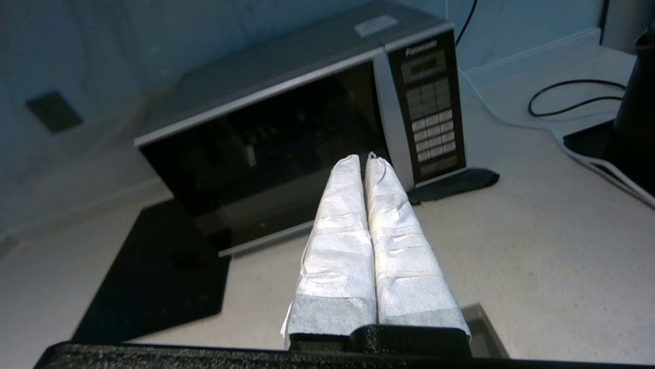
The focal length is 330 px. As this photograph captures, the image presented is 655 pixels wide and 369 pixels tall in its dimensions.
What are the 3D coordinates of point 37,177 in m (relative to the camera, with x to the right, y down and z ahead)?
(-0.817, -0.020, 0.916)

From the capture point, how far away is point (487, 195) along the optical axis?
0.574 m

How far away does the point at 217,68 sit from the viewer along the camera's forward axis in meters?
0.680

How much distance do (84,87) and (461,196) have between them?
894mm

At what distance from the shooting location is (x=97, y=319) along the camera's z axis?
631mm

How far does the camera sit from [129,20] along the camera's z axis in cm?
72.3

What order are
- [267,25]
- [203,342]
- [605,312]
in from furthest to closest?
[267,25], [203,342], [605,312]

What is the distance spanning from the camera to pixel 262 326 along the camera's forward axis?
509 millimetres

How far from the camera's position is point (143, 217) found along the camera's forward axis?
2.945 ft

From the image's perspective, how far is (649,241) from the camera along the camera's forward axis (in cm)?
42.9

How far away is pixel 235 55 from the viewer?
72.5cm

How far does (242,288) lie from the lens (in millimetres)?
580

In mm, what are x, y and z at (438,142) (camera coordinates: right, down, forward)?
(185, -70, 549)

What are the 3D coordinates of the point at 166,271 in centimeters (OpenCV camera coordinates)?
(-33.4, 17.9, 67.5)

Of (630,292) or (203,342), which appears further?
(203,342)

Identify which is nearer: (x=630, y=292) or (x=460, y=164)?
(x=630, y=292)

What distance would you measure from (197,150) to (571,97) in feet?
2.553

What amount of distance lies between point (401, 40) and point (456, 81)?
4.34 inches

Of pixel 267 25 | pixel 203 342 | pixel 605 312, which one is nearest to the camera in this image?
pixel 605 312

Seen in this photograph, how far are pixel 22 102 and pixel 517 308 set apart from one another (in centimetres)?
112.1

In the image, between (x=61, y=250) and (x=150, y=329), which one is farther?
(x=61, y=250)

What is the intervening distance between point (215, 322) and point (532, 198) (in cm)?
56.2

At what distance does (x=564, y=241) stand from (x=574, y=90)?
447mm
